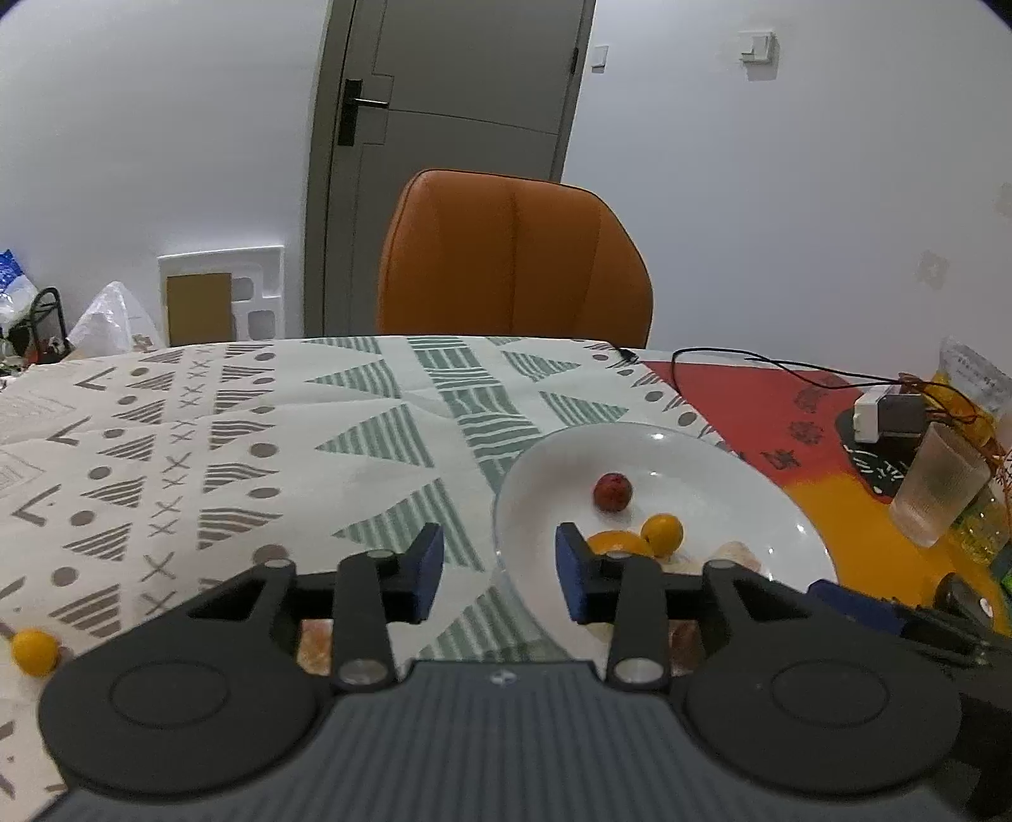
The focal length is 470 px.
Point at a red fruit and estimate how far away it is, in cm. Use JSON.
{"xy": [613, 492], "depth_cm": 28.0}
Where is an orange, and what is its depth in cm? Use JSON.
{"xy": [662, 532], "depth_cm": 24.7}
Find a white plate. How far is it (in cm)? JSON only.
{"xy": [721, 501], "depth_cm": 29.1}
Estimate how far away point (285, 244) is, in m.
1.38
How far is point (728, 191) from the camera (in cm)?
89.4
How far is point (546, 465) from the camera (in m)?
0.27
